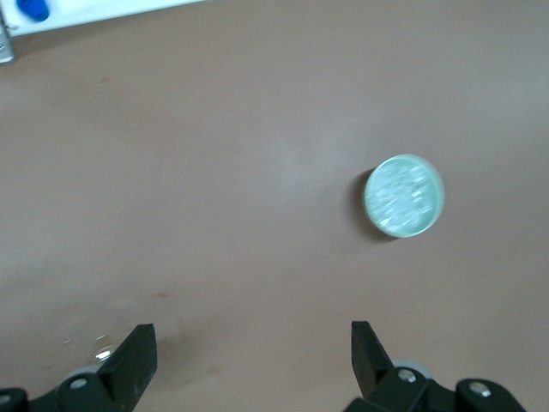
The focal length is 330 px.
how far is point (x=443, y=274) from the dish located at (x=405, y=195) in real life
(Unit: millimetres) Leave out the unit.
178

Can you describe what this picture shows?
A small, round, pale green container with clear, shiny contents sits on a plain brownish surface, with two black gripper fingers at the bottom and part of a white object with something blue at the top left.

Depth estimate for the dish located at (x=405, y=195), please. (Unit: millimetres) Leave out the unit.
565

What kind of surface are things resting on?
They are on a smooth, plain brownish-beige surface.

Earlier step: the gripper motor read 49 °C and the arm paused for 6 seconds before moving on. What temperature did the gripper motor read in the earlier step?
The gripper motor read 49 °C.

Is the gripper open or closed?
The gripper is open.

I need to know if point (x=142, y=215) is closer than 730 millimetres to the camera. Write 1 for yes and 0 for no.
1

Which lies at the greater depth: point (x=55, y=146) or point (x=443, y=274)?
point (x=443, y=274)

